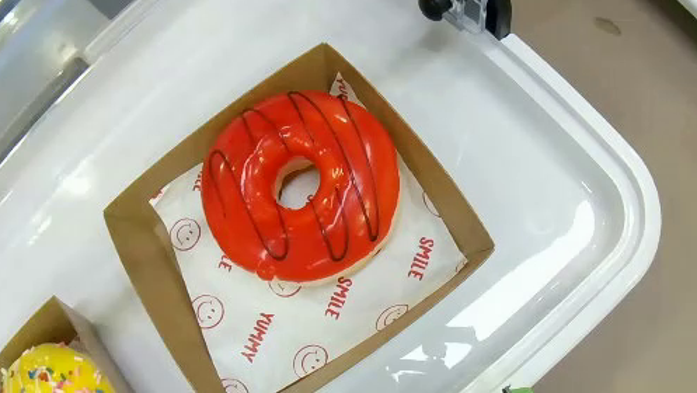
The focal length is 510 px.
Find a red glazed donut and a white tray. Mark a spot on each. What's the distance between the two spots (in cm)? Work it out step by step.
Red glazed donut: pixel (310, 243), depth: about 21.4 cm
White tray: pixel (563, 197), depth: about 23.1 cm
Gap in the image plane: about 12.3 cm
Depth gap = 23.1 - 21.4 = 1.7 cm
Total distance = sqrt(gap in the image plane^2 + depth gap^2) = sqrt(12.3^2 + 1.7^2) = 12.4 cm
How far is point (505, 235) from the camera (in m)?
0.235
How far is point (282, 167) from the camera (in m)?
0.230
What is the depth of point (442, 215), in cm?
23.5
